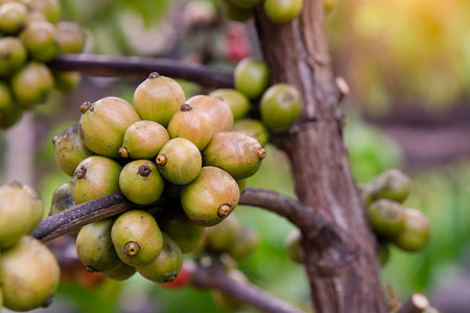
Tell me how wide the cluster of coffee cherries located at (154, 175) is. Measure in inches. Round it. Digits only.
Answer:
2
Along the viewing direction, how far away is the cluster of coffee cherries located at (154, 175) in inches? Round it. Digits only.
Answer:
7
